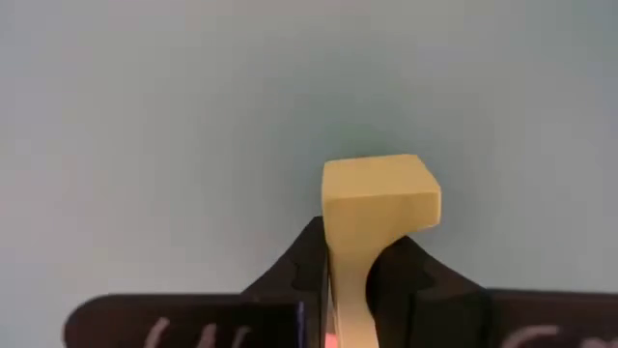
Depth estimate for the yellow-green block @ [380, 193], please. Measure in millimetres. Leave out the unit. 77
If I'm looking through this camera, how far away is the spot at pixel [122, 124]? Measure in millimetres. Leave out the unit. 114
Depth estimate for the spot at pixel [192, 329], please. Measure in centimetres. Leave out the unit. 3.5
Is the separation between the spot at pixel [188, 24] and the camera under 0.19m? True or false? true
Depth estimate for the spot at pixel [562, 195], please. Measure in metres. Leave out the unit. 0.113
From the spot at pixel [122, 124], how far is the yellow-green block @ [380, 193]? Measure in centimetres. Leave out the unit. 9.7
